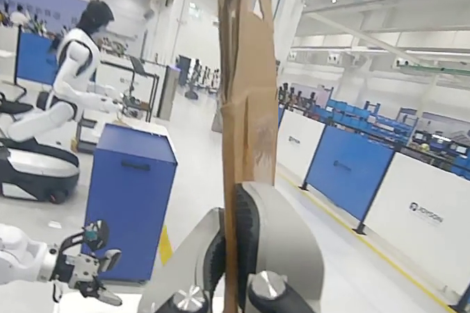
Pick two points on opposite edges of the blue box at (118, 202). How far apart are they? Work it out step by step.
True size: about 40.5 cm
Endpoints: (88, 196), (165, 213)
Size in the image = sqrt((165 - 88)^2 + (213 - 196)^2) = 79 px
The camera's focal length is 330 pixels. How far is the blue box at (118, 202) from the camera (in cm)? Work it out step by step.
Depth = focal length * true size / size in the image = 330 * 40.5 / 79 = 169.2 cm
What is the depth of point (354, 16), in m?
6.355
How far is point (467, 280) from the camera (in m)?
3.046
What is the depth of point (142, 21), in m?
6.989
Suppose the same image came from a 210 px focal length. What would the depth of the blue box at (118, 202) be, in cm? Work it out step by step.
Depth = focal length * true size / size in the image = 210 * 40.5 / 79 = 107.7 cm
